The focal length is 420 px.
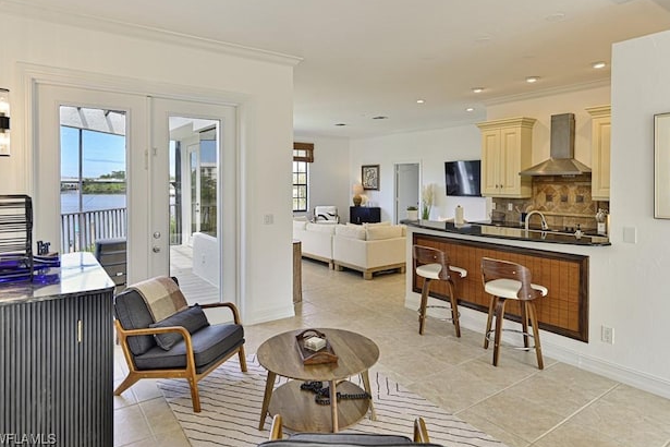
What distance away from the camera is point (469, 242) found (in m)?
4.51

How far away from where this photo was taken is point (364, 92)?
6154 millimetres

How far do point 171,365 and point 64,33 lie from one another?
2.85m

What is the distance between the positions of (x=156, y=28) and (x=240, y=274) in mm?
2479

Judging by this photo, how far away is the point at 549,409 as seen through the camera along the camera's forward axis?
111 inches

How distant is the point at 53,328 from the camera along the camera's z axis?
1899 millimetres

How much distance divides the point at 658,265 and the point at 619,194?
0.58 m

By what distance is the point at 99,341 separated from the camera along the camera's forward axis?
2040 mm

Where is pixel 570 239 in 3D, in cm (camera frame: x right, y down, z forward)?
(205, 14, 369)

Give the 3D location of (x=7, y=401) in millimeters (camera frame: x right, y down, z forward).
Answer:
(-1431, 777, 1821)

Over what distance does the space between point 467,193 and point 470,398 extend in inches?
251

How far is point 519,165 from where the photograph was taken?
6.33 meters

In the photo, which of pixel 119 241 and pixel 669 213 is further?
pixel 119 241

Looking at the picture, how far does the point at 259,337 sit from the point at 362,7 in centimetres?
309

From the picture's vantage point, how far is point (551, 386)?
3.17 metres

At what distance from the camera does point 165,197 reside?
409 centimetres

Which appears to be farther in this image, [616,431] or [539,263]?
[539,263]

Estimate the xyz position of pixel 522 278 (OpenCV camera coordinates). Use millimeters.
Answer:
(1508, 442, 3403)

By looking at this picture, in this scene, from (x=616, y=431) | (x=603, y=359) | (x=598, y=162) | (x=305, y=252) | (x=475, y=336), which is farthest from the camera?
(x=305, y=252)

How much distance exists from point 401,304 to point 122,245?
3.28 m

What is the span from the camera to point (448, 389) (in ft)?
10.2

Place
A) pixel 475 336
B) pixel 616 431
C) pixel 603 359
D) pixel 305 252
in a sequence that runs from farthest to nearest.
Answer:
1. pixel 305 252
2. pixel 475 336
3. pixel 603 359
4. pixel 616 431
